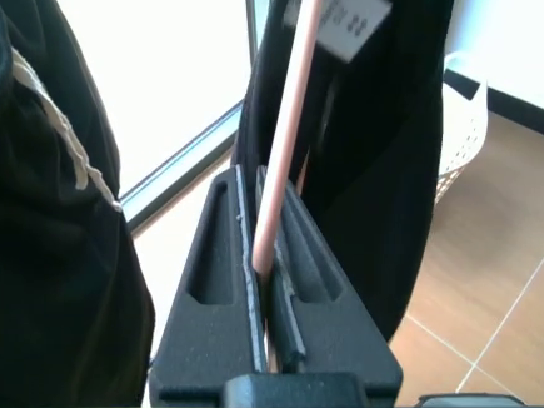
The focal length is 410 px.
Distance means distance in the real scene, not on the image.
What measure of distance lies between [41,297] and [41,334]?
1.16 inches

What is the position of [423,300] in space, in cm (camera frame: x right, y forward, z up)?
(39.9, 114.2, -25.9)

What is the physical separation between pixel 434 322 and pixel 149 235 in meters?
0.866

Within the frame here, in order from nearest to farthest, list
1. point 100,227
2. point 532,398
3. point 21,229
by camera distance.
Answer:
point 21,229 < point 100,227 < point 532,398

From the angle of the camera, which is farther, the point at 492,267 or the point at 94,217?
the point at 492,267

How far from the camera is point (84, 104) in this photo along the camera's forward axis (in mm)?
364

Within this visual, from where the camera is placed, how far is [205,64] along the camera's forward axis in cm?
126.1

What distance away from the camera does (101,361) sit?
0.373 metres

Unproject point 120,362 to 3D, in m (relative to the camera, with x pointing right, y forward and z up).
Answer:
(-0.158, 0.407, -0.166)

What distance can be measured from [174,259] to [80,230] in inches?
36.76

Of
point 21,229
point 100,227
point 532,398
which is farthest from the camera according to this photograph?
point 532,398

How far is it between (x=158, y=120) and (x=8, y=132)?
1.061 metres

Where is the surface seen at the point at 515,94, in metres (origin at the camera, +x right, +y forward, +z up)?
(0.766, 1.374, 0.349)

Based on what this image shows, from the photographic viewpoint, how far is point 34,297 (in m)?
0.286

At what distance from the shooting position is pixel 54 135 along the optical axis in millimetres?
288

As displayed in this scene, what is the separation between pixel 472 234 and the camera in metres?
1.239

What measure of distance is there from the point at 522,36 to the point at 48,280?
1.398 metres

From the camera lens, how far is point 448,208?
128.8 centimetres

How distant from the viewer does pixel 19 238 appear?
26.8 cm

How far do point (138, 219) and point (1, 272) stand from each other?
1.058m

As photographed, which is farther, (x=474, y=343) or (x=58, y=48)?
(x=474, y=343)

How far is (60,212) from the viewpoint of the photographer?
1.002 ft

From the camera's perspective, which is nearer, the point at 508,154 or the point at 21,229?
the point at 21,229
